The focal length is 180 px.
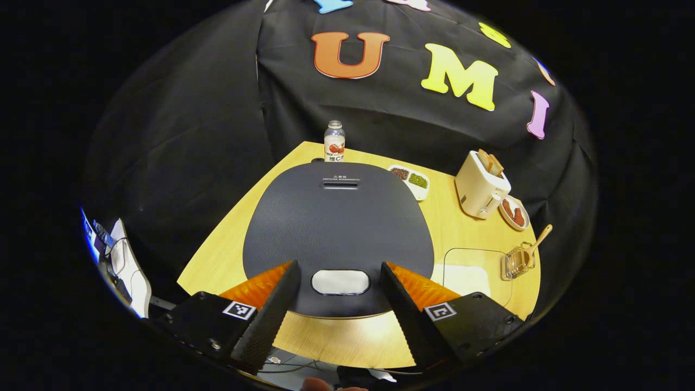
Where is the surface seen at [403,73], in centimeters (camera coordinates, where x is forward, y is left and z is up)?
(48.1, -22.0, 54.5)

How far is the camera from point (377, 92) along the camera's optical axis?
1.830ft

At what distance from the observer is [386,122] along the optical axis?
0.626 m

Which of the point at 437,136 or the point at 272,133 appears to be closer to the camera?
the point at 437,136

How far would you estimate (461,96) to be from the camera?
18.54 inches

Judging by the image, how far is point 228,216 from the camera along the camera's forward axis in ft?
1.251

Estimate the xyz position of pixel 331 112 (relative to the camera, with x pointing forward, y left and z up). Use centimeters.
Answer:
(64.9, 6.3, 40.4)

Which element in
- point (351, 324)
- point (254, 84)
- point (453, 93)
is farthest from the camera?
point (254, 84)

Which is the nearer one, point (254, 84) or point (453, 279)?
point (453, 279)

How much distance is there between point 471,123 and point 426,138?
0.774 ft

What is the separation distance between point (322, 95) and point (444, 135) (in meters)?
0.546

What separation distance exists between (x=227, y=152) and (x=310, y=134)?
0.409 m

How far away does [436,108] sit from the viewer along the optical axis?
0.539 m

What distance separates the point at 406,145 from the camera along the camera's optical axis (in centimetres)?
67.3

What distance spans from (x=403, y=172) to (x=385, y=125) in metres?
0.250

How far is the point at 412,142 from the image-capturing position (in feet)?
2.154

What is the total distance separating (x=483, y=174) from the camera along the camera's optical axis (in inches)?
14.23

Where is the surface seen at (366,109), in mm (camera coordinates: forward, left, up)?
(612, -82, 397)

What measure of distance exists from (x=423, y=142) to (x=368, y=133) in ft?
0.784

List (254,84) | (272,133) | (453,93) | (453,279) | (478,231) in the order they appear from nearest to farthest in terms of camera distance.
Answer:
(453,279), (478,231), (453,93), (254,84), (272,133)

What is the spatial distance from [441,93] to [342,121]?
1.462 feet

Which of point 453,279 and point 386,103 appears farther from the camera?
point 386,103

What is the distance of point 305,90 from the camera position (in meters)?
0.599
